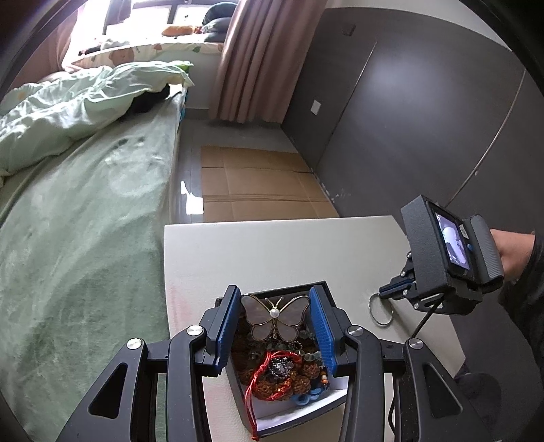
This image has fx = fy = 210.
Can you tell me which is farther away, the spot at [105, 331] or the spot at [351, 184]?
the spot at [351, 184]
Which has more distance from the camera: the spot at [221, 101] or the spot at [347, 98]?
the spot at [221, 101]
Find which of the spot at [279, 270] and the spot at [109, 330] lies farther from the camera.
the spot at [279, 270]
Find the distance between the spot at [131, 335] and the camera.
~15.5 cm
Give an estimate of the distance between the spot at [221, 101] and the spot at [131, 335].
~154.4 cm
